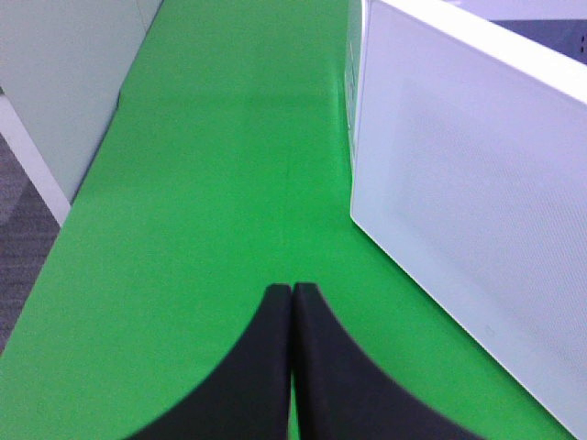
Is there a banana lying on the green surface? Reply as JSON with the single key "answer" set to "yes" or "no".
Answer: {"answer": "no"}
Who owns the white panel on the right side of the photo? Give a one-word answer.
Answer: Unknown
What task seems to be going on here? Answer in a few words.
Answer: Can't tell from this photo
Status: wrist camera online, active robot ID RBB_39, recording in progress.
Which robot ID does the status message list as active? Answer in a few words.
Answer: RBB_39
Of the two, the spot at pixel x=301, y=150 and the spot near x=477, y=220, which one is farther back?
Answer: the spot at pixel x=301, y=150
